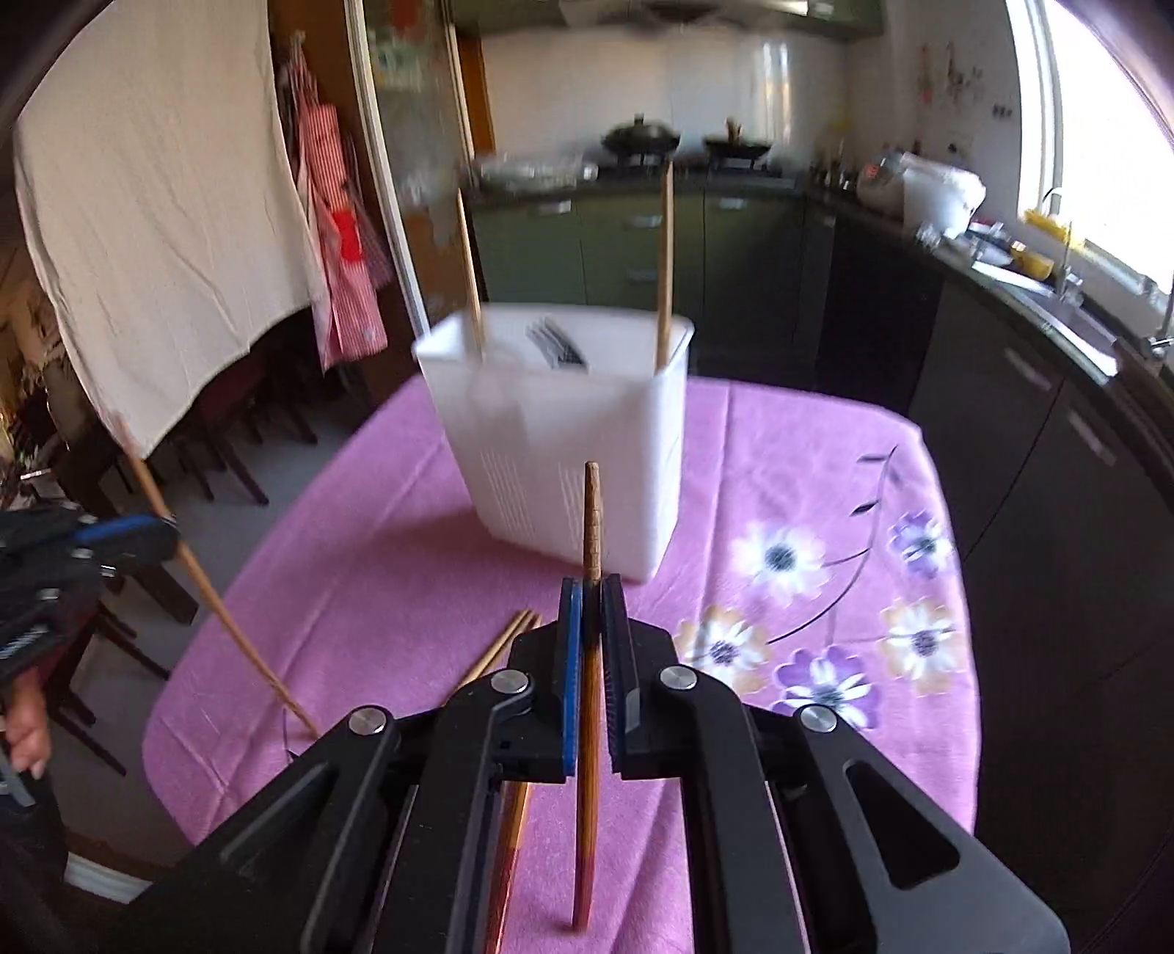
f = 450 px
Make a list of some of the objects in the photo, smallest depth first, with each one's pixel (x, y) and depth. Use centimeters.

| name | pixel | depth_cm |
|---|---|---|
| white plastic bucket | [522, 431] | 23.5 |
| metal fork | [558, 350] | 25.0 |
| red striped apron | [349, 326] | 110.5 |
| wooden chair | [231, 397] | 134.5 |
| gas stove | [703, 166] | 155.4 |

